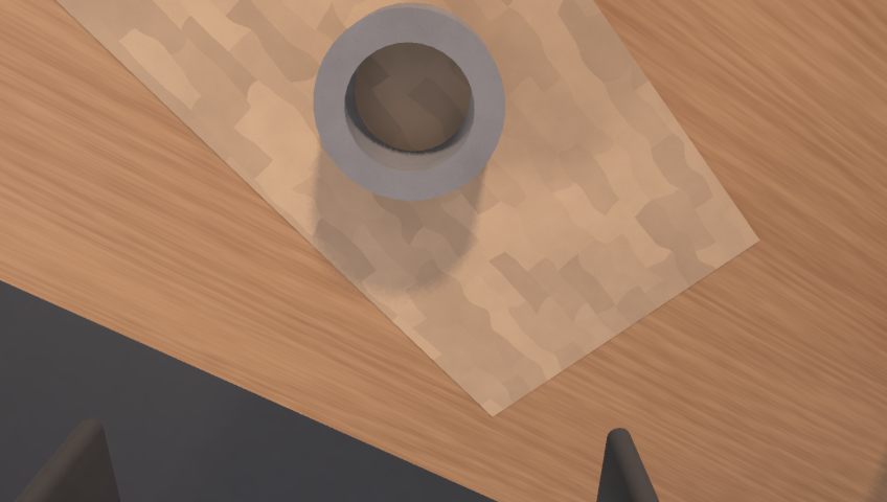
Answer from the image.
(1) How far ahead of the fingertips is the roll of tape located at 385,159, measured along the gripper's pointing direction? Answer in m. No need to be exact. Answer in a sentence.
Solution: The roll of tape located at 385,159 lies ahead of the gripper tips, along the gripper axis, by 0.31 meters.
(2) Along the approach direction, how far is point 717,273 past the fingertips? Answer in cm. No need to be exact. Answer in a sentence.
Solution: Ignoring sideways offset, point 717,273 is ahead of the fingertips along the tool axis by 34 centimeters.
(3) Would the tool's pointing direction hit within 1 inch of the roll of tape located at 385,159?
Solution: No.
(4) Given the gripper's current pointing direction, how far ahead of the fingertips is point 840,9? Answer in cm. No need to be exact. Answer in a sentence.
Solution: Along the gripper's pointing direction, point 840,9 lies ahead of the fingertips by 34 centimeters.
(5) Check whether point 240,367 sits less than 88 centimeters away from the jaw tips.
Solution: Yes.
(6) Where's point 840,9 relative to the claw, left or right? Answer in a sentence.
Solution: To bring the tool in line with point 840,9, nudge it right.
